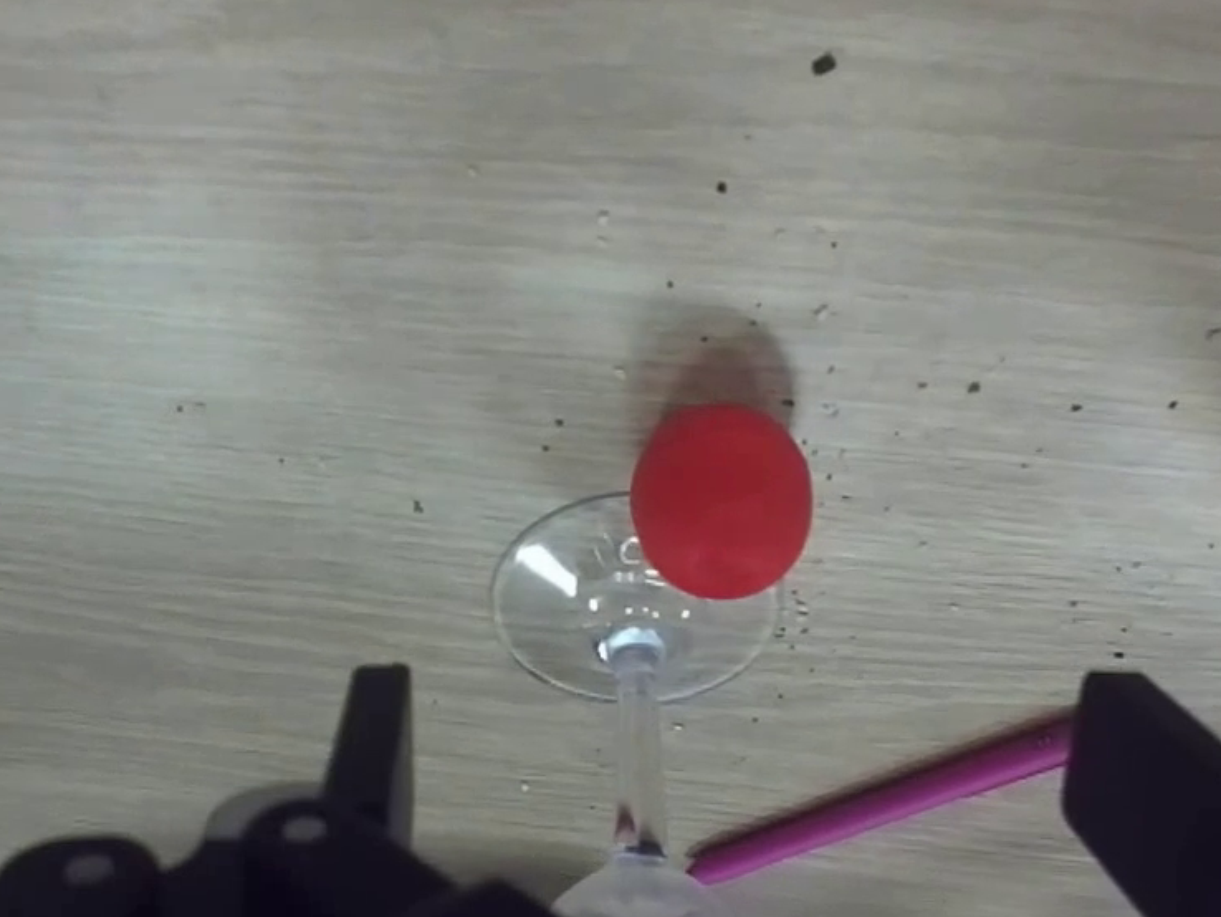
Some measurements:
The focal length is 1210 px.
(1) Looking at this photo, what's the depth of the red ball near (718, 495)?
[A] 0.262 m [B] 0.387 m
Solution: [A] 0.262 m
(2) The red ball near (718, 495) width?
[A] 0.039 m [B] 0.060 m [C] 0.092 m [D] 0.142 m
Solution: [A] 0.039 m
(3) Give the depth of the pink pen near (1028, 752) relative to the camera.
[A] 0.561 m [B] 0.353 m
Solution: [B] 0.353 m
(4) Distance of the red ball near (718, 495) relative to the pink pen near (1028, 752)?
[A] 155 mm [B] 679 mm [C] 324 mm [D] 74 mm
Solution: [A] 155 mm
